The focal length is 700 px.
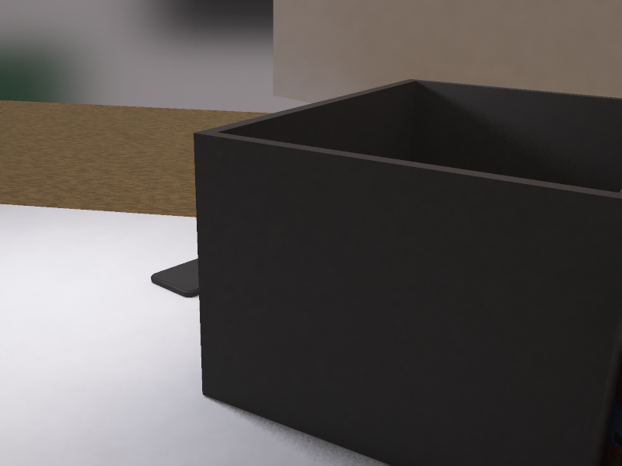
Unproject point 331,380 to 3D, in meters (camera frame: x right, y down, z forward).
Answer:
(0.015, 0.107, 0.510)

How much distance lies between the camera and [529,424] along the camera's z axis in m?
0.44

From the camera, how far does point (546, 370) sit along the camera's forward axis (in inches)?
16.65

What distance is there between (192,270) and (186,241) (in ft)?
0.41

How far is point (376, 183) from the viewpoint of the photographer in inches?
17.59

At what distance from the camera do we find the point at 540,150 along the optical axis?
77.1cm

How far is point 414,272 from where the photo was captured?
451mm

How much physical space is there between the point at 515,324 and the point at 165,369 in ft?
1.08

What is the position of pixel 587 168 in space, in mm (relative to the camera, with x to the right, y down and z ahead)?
(295, -69, 752)

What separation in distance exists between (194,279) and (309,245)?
33.5 cm

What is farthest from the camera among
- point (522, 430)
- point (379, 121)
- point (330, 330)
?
point (379, 121)

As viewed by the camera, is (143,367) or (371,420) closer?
(371,420)

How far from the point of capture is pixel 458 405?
46.2 cm

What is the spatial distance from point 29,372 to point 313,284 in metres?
0.29

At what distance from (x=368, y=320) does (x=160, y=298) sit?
1.145ft

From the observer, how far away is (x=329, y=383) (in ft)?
1.68

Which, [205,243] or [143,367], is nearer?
[205,243]

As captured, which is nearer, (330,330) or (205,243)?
(330,330)

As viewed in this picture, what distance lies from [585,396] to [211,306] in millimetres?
278

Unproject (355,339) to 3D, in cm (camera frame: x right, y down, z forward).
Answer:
(3.1, 7.4, 48.9)

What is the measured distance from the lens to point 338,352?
50.0 cm

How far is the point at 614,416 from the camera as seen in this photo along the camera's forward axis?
48.2 centimetres

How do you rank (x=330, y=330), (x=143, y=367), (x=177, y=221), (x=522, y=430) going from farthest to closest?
(x=177, y=221) > (x=143, y=367) > (x=330, y=330) > (x=522, y=430)
